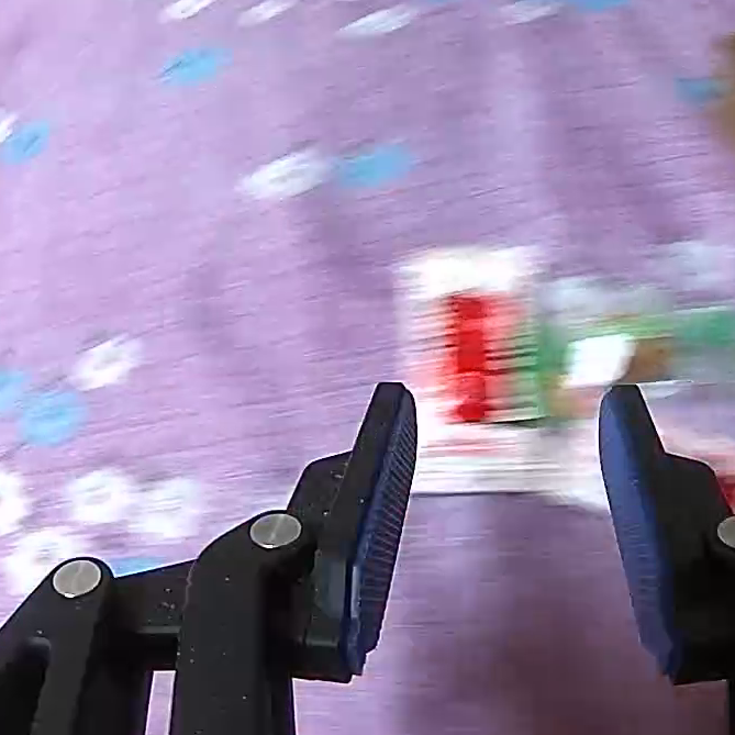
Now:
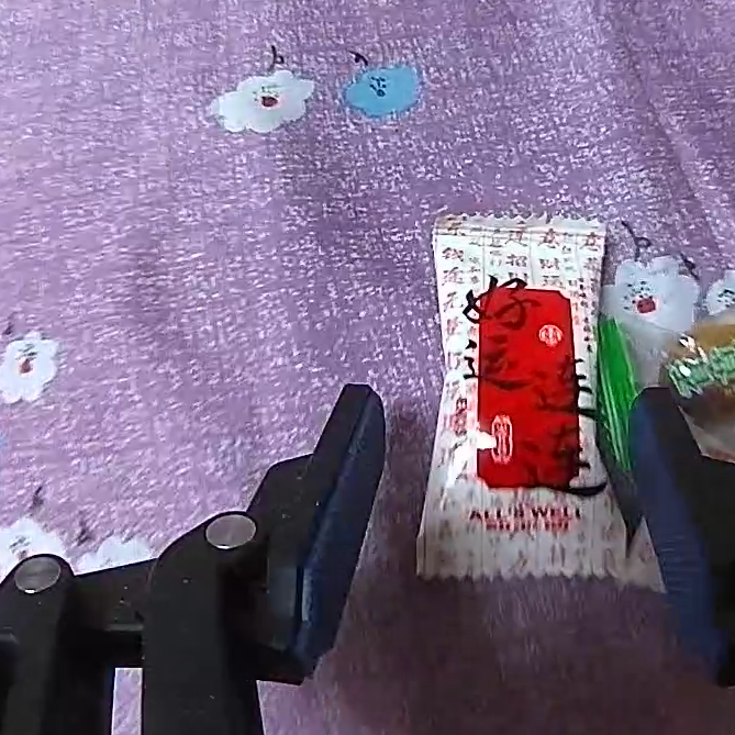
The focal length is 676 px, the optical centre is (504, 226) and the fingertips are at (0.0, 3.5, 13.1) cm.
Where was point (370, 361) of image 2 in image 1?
[371, 352]
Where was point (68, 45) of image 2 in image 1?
[128, 134]
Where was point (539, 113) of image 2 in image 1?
[490, 179]
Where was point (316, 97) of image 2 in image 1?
[326, 172]
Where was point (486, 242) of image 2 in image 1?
[453, 271]
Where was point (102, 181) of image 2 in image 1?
[162, 233]
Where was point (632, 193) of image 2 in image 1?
[557, 232]
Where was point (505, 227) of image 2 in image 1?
[467, 261]
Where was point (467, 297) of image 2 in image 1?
[437, 304]
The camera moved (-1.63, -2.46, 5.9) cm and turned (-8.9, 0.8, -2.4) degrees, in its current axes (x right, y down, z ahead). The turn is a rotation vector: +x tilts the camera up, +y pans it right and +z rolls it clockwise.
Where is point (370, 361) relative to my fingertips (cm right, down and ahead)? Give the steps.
In image 1: (371, 352)
Lens distortion: small
Without the rotation = (371, 352) rotated by (8.9, -0.8, 2.4) degrees = (360, 240)
Disparity in y = 240 − 361 = -121 px
Pixels from centre = 240 − 226 = 14 px
Depth = (focal length × move down − pixels from centre × move ahead) ÷ disparity = (676 × (-2.46) − 14 × 5.9) ÷ (-121) = (-1662.96 − 82.6) ÷ (-121) = -1745.56 ÷ (-121) = 14.4 cm
Right of the camera = (x − centre x) × depth ÷ focal length = (370 − 504) × 14.4 ÷ 676 = -2.9 cm
Down from the camera = (y − centre y) × depth ÷ focal length = (361 − 226) × 14.4 ÷ 676 = 2.9 cm
From the fingertips = (right, down, depth) − fingertips = (-2.9, 2.9, 14.4) − (0.0, 3.5, 13.1) = (-2.9, -0.6, 1.3) cm
Would the fingertips close on that exact spot? maybe
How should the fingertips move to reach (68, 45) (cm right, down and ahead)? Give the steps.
In image 1: (128, 134)
Lens distortion: too large to triangulate
Depth ≈ 17.8 cm
Right of the camera ≈ -14.0 cm
Down from the camera ≈ -5.8 cm
From the fingertips = (right, down, depth) − fingertips = (-14.0, -5.8, 17.8) − (0.0, 3.5, 13.1) = (-14.0, -9.3, 4.7) cm
Would the fingertips close on that exact spot? no
